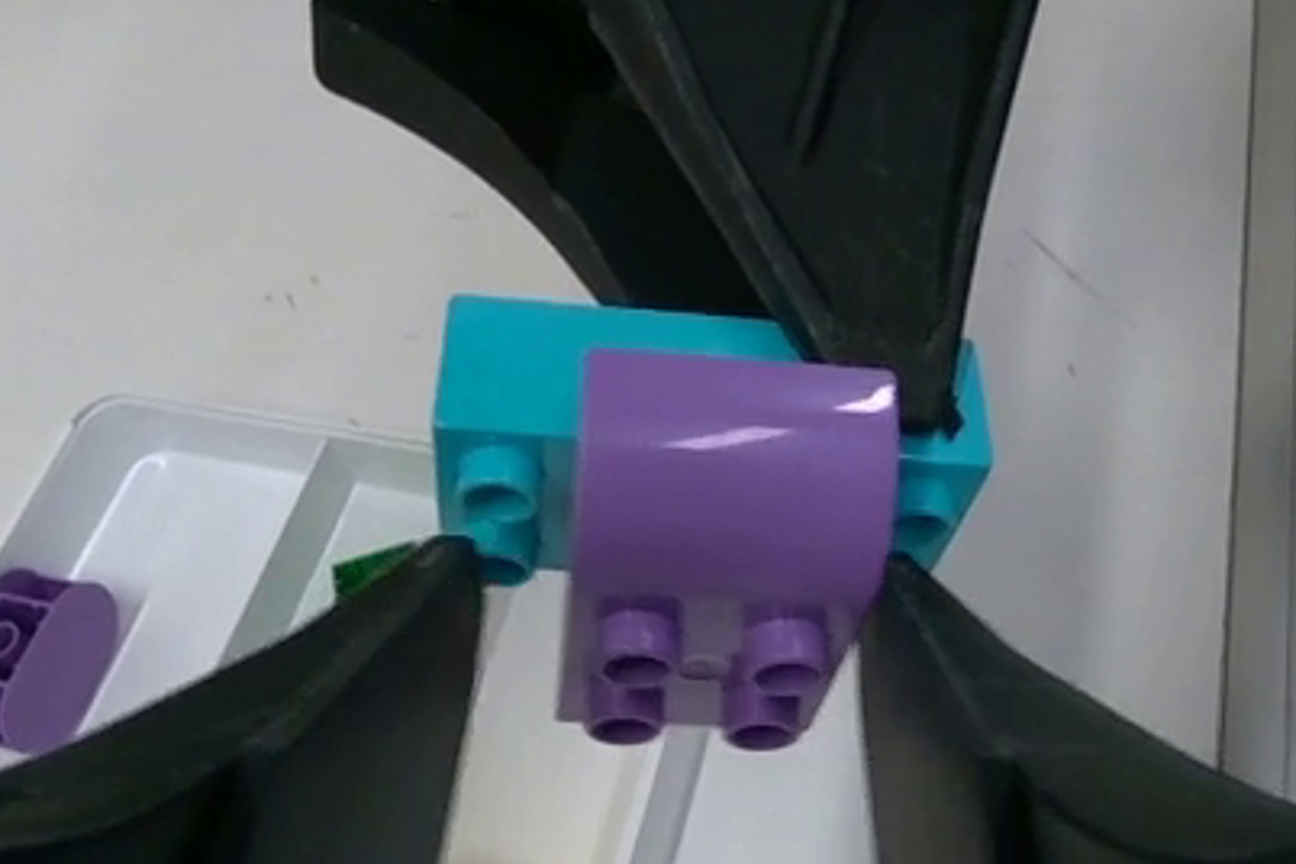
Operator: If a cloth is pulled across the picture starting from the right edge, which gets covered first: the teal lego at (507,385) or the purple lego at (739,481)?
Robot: The purple lego
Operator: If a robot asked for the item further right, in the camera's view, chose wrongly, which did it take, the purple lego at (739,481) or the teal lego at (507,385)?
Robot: The teal lego
